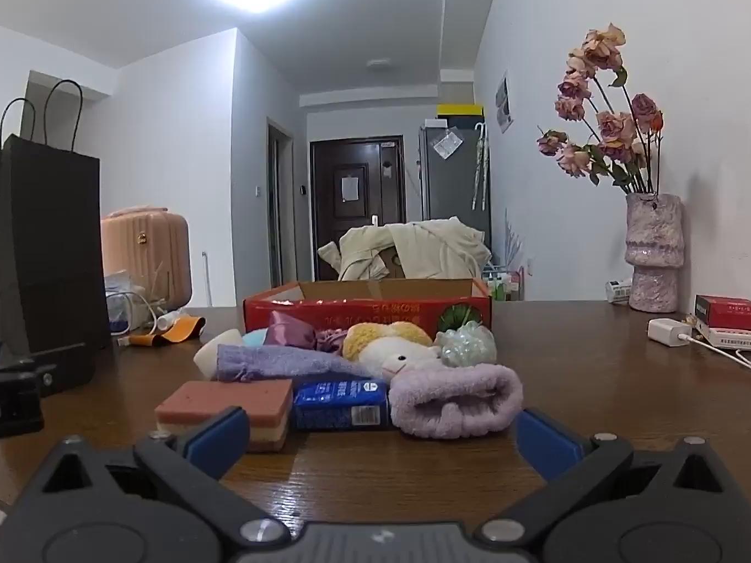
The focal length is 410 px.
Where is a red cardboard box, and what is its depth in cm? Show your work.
Position in the image: (433, 305)
Opposite edges: (243, 308), (491, 308)
Span in the image = 491 - 243 = 248 px
Actual span: about 32.5 cm
Depth = focal length * actual span / span in the image = 410 * 32.5 / 248 = 53.7 cm
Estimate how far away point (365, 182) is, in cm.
493.5
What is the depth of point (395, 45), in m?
3.264
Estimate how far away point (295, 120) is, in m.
4.387
